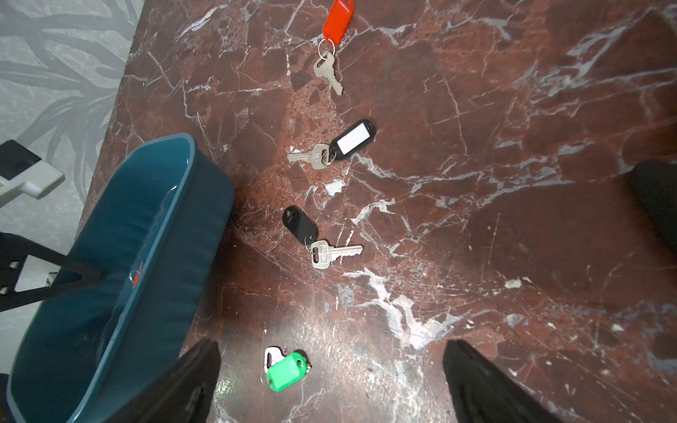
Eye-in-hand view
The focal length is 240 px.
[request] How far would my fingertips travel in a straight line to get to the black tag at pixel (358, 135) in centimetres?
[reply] 17.9cm
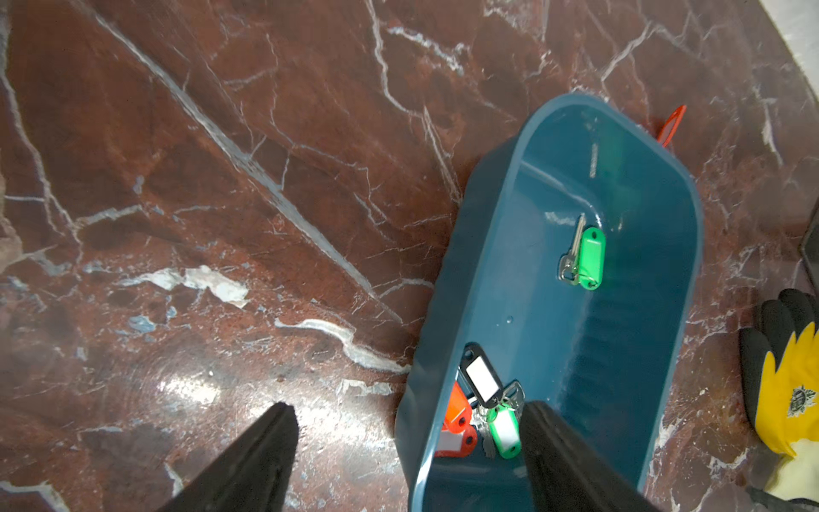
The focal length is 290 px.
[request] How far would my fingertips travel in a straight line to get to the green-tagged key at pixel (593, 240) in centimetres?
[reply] 21.8cm
